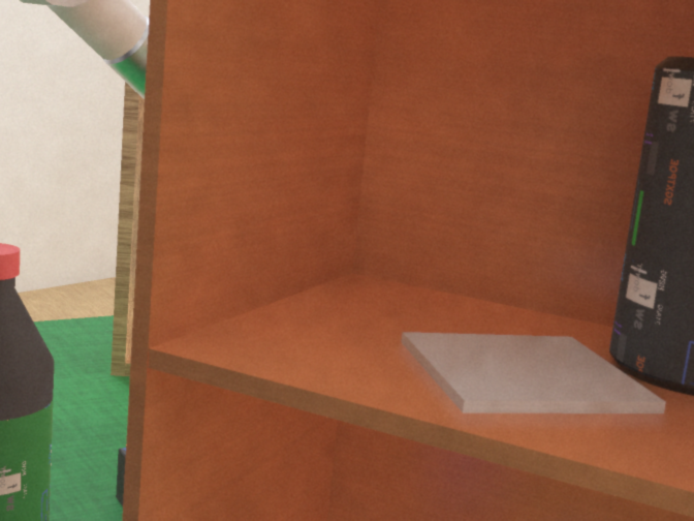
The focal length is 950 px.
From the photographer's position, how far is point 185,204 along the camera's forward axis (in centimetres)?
34.9

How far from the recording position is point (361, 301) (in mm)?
439

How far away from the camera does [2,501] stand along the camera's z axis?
1.633 feet

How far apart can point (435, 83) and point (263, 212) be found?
0.12 m

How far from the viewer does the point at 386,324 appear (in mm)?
406

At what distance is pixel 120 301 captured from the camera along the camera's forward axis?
894mm

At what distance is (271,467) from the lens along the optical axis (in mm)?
450

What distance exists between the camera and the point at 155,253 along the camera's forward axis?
338mm

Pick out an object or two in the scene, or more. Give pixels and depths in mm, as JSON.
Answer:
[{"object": "tile", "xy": [527, 374], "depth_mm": 342}]

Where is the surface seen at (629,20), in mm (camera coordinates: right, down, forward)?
(124, -105, 414)

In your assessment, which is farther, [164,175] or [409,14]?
[409,14]

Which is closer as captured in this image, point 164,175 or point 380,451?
point 164,175

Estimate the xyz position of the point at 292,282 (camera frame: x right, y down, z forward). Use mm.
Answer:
(-25, 10, 435)

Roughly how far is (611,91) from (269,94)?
0.15 meters

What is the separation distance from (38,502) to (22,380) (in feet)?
0.24

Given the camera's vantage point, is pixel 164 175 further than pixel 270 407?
No

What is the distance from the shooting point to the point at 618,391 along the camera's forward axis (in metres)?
0.33

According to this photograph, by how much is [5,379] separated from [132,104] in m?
0.42
